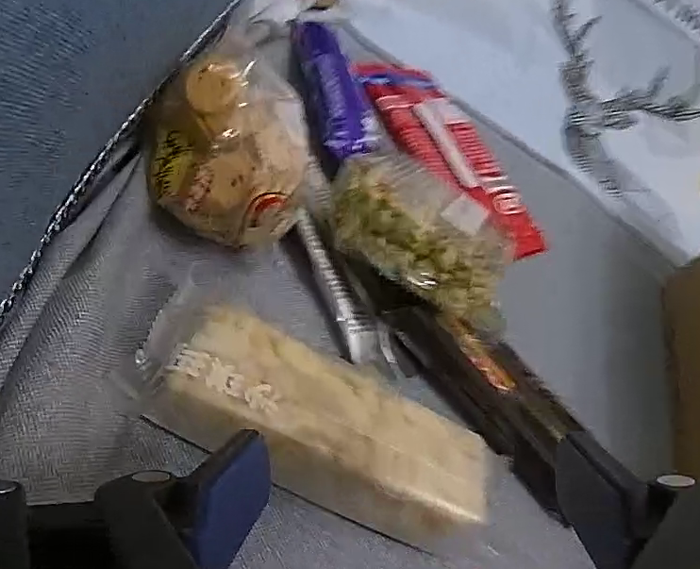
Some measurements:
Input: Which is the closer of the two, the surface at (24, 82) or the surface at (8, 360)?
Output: The surface at (24, 82)
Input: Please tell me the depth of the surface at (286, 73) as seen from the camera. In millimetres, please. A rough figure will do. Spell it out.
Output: Three hundred fifty-eight millimetres
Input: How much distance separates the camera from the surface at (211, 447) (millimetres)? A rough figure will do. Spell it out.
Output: Two hundred two millimetres
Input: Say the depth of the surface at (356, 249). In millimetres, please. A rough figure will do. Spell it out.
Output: Two hundred seventy millimetres
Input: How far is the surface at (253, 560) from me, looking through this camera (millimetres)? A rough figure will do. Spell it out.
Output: One hundred ninety-two millimetres
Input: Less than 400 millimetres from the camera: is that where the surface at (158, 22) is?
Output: Yes
